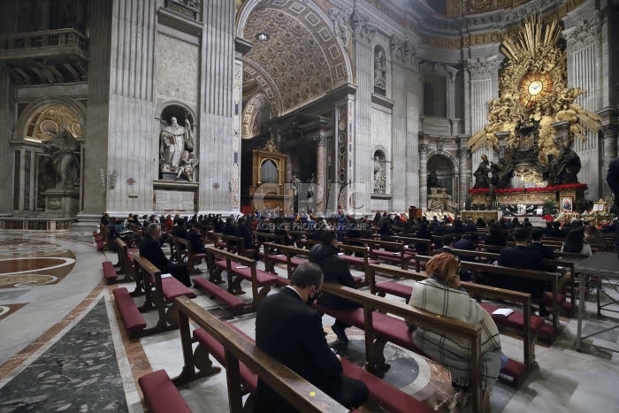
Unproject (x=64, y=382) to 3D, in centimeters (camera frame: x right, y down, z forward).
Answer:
(-167, 119, 203)

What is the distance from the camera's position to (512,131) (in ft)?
60.6

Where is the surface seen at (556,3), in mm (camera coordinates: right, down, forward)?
(14599, -12013, 17672)

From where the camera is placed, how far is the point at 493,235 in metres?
5.61

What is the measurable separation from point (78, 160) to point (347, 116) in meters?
12.5

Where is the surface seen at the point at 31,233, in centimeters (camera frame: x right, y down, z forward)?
(-962, 92, 1035)

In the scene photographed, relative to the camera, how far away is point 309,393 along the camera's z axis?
1.01 m

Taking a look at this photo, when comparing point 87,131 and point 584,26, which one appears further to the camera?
point 584,26

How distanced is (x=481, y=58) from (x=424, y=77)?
3.73 meters

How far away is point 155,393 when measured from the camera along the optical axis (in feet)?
5.45

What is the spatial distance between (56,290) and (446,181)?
21.9 metres

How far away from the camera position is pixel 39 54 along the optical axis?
1074cm

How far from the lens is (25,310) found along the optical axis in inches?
129

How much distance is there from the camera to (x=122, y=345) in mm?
2609

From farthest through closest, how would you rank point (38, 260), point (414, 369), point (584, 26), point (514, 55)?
1. point (514, 55)
2. point (584, 26)
3. point (38, 260)
4. point (414, 369)

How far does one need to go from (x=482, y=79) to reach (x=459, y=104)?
2.03 m

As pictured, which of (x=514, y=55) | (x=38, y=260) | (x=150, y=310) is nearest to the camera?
(x=150, y=310)

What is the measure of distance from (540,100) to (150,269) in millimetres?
22796

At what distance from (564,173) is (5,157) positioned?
2466 cm

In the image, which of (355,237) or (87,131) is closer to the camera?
(355,237)

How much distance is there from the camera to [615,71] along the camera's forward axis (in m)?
14.9

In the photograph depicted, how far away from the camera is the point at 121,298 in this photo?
3.39 m

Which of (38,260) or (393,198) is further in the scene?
(393,198)
